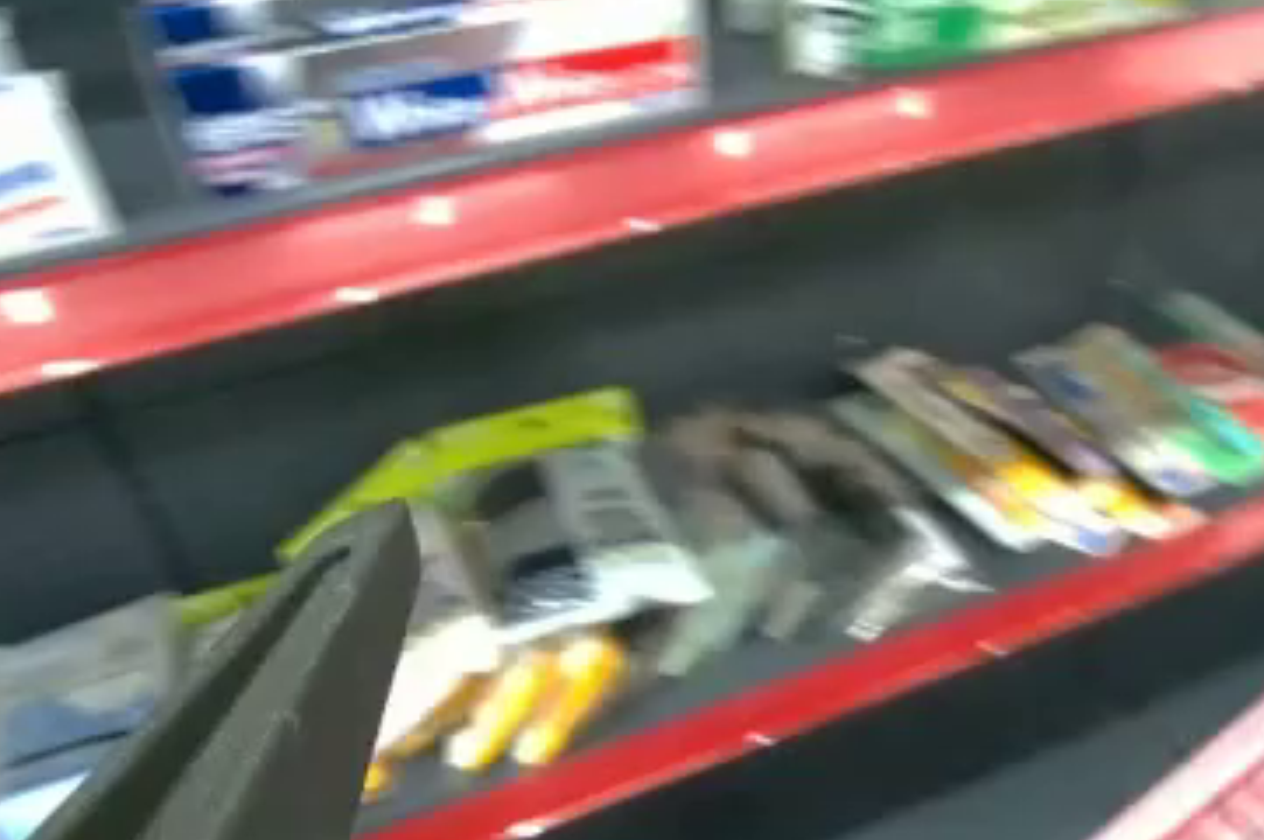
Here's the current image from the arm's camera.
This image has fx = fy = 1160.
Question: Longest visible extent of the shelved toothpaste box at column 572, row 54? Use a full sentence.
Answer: The overall length of the shelved toothpaste box at column 572, row 54 works out to 0.231 m.

